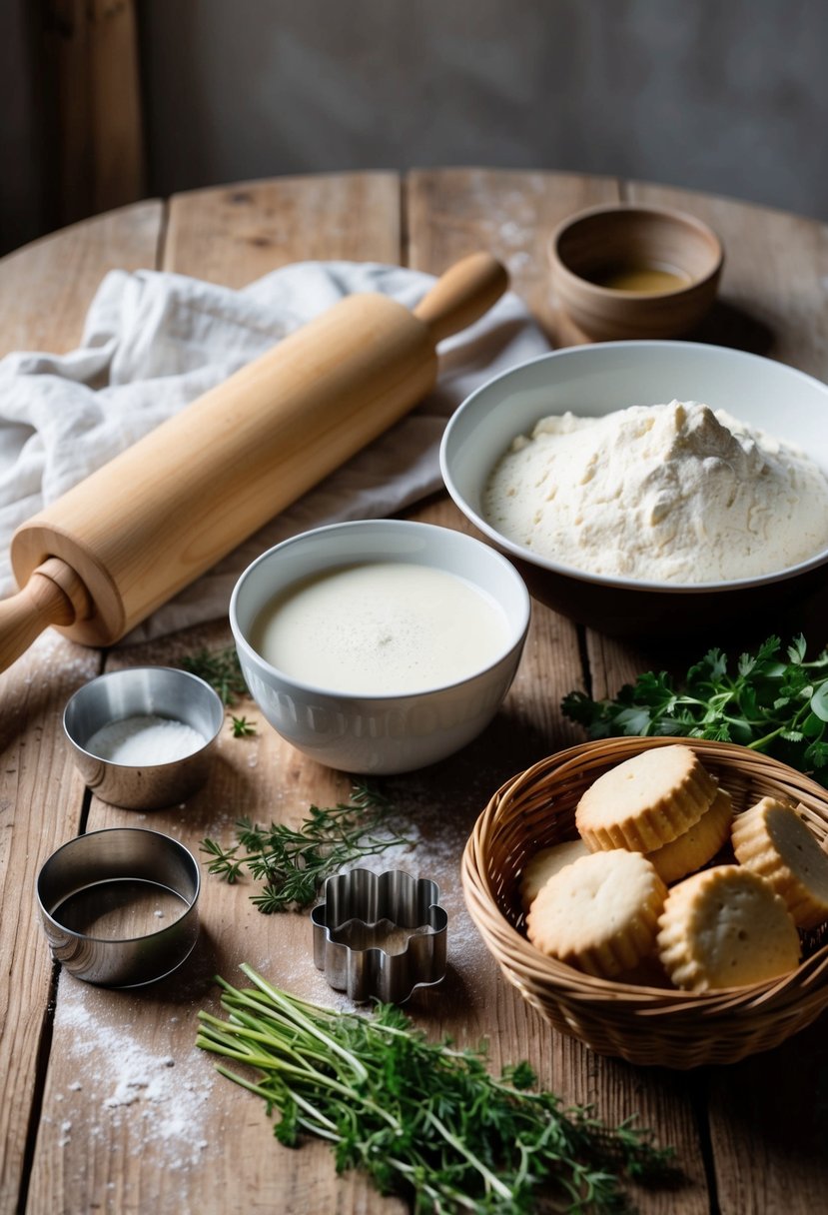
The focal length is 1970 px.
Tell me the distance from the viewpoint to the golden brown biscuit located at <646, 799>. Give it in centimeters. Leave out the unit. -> 78.9
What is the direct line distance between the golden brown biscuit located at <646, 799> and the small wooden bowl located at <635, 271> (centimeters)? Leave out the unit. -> 56.2
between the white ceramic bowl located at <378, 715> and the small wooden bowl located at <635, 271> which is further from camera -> small wooden bowl
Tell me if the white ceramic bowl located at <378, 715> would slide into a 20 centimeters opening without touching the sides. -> yep
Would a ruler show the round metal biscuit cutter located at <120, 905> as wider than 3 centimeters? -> yep
